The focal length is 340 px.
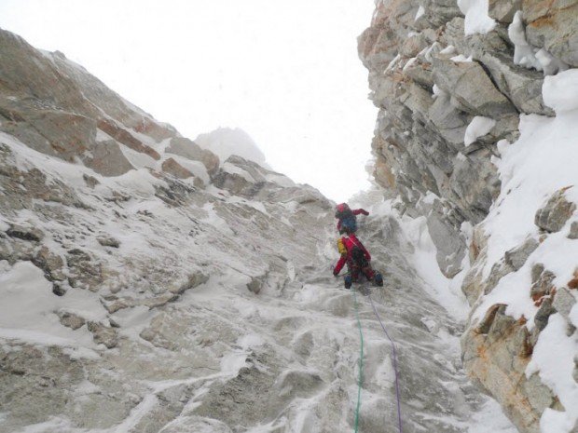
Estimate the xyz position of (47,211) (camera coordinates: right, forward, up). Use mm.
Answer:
(-5315, 7434, 102)

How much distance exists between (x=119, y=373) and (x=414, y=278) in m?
9.84

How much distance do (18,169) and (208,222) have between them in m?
6.19

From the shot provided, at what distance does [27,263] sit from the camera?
19.4 ft

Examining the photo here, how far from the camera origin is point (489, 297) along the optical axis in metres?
5.45

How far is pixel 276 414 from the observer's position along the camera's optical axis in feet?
15.8

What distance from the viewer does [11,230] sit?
6230 millimetres

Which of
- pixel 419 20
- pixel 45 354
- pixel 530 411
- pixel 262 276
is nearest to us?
pixel 530 411

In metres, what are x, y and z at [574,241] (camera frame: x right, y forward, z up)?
(3.67, 4.34, -0.32)

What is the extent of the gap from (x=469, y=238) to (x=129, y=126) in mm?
17138

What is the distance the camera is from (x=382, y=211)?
21.6m

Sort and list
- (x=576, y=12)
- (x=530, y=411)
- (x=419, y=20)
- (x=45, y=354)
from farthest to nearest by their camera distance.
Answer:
(x=419, y=20), (x=576, y=12), (x=45, y=354), (x=530, y=411)

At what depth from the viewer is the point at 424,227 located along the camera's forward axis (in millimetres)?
14953

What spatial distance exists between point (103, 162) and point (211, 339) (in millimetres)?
9075

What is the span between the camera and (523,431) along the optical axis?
159 inches

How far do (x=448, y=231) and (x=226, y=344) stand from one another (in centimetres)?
969

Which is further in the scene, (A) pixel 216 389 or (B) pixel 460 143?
(B) pixel 460 143

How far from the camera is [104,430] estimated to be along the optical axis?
4.16 metres

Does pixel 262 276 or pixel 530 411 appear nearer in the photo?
pixel 530 411

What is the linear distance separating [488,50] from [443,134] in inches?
106

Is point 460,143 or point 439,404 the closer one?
point 439,404

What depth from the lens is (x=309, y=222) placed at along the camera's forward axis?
18.3 metres

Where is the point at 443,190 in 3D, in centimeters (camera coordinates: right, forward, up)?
(550, 1207, 93)
